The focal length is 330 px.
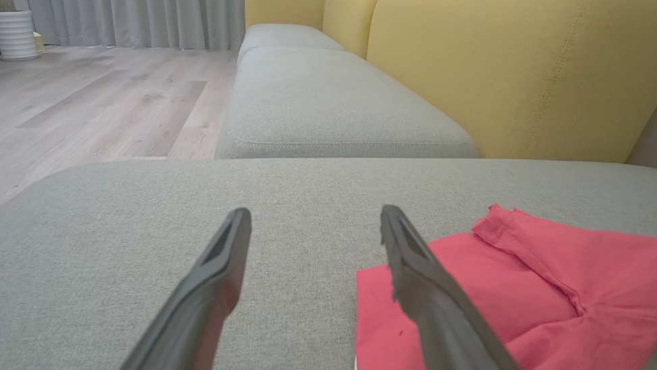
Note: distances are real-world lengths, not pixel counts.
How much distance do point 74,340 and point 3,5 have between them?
359.9cm

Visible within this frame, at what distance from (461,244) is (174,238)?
256mm

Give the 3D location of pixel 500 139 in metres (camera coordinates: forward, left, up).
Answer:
(0.743, -0.381, 0.100)

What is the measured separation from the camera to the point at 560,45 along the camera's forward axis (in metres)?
0.609

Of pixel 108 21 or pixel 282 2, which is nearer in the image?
pixel 282 2

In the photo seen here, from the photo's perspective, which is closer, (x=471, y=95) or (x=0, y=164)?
(x=471, y=95)

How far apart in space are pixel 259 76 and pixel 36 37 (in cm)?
303.5

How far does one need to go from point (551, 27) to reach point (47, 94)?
7.885 feet

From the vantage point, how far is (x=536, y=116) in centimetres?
66.8

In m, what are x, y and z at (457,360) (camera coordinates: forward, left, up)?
(0.061, -0.024, -0.033)

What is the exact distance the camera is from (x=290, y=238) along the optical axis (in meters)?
0.312

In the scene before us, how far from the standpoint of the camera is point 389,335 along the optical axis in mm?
205

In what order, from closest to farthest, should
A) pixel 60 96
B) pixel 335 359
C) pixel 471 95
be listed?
pixel 335 359, pixel 471 95, pixel 60 96

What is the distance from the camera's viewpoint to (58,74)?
219.6 cm

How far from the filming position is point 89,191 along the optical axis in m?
0.375

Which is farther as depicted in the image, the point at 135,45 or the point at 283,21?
the point at 135,45

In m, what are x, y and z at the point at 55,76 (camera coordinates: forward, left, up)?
(2.160, 1.907, 0.762)

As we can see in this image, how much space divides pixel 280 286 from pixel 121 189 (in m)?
0.250

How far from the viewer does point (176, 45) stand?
3.411 metres

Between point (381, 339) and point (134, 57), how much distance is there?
3473 mm

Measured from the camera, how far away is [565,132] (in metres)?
0.672

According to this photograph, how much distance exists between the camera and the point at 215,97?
2.004 m

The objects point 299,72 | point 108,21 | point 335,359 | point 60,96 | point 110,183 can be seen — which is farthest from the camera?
point 108,21
